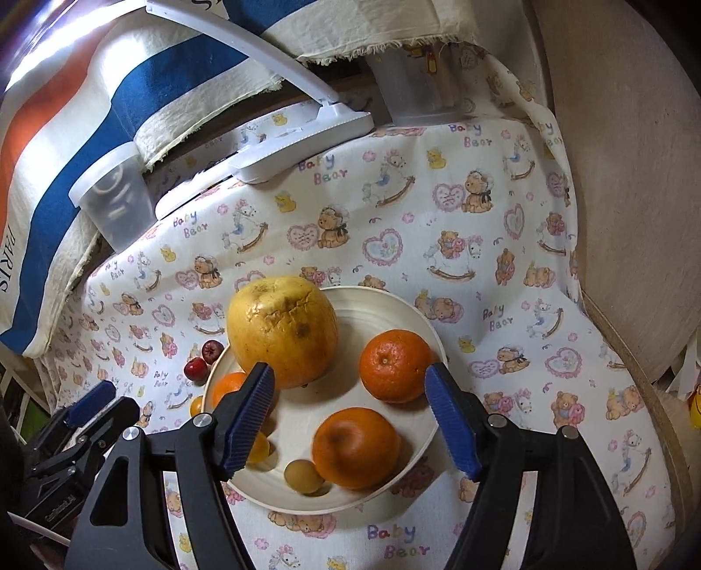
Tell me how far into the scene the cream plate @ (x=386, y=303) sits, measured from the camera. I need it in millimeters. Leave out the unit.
229
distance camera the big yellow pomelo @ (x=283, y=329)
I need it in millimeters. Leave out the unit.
165
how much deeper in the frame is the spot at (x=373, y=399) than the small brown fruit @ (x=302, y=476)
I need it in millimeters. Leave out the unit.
49
